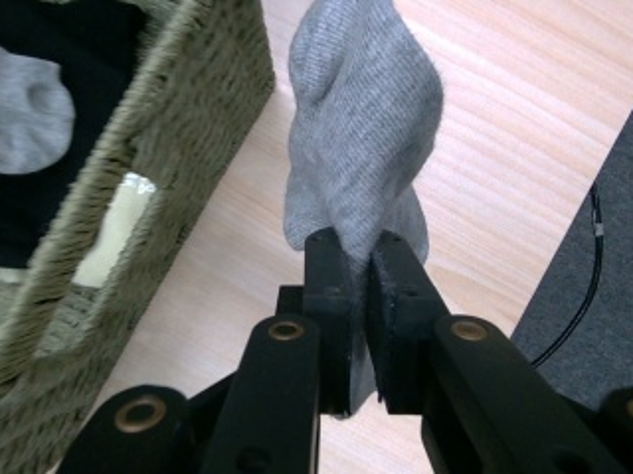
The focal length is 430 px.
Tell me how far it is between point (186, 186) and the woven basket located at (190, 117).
It's about 4.3 centimetres.

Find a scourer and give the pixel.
I can't find the scourer in this picture.

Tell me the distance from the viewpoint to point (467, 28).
Point (467, 28) sits about 25.4 centimetres away.

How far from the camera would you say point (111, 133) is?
Around 13.2 centimetres.

